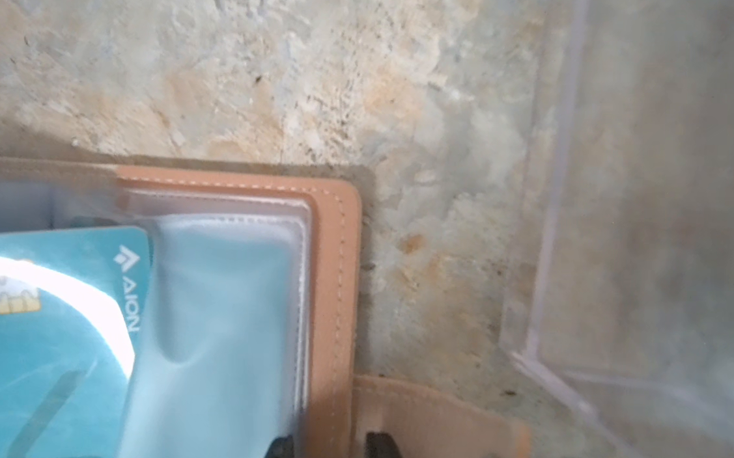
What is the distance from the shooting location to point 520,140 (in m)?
0.09

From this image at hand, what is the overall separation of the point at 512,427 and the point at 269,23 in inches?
3.93

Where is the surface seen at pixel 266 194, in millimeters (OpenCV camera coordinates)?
(-23, -7, 97)

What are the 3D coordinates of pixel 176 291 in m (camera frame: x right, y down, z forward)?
(-0.043, 0.013, 0.096)

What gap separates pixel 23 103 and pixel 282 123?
0.229 ft

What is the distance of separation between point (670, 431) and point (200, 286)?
4.07 inches

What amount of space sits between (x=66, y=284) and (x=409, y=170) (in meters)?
0.08

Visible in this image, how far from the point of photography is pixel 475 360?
0.10 metres

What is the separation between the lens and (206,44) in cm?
9.8

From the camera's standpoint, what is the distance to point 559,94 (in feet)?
0.30

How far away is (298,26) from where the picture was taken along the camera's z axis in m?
0.10

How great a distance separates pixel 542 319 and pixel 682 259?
0.03m

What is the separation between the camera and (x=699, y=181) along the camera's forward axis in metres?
0.09

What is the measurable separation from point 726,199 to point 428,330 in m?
0.06

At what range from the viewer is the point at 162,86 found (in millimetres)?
100

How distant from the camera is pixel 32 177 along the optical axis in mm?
101

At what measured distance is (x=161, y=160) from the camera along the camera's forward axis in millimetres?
103

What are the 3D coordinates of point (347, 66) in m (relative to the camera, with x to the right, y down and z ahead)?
(-0.005, -0.034, 0.095)
